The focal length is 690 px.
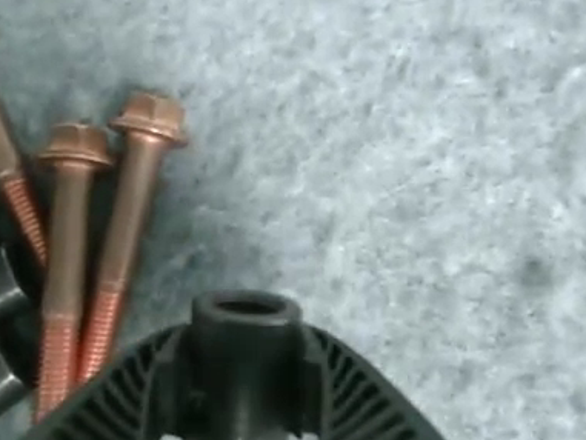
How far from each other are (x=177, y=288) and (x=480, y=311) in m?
0.073

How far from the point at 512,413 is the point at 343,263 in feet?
0.168

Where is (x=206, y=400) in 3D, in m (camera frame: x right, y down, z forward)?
(-0.015, 0.031, 0.117)

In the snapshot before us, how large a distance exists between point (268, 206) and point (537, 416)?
0.079m

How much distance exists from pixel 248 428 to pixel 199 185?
0.238 feet

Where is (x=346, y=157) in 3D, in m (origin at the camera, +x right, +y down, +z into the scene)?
(0.013, -0.015, 0.172)

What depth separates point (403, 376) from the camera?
0.163 m

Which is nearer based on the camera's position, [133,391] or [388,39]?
[133,391]

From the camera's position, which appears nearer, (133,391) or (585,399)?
(133,391)

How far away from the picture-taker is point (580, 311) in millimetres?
165

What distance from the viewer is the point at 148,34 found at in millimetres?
180

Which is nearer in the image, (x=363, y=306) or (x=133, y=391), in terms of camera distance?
(x=133, y=391)

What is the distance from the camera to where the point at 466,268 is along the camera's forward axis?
16.7 centimetres

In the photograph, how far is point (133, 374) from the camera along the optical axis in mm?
112

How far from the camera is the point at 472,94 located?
174 mm

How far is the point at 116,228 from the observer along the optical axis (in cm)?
16.1

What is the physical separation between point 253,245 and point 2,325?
6.1cm

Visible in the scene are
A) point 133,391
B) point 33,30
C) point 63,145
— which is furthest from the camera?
point 33,30

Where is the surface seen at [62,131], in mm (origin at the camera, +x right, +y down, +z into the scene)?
(-54, -21, 162)

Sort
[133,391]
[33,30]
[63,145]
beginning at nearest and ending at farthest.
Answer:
[133,391]
[63,145]
[33,30]

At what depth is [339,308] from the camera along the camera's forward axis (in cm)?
16.6

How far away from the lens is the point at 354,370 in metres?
0.113

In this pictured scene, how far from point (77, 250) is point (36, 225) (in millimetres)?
14
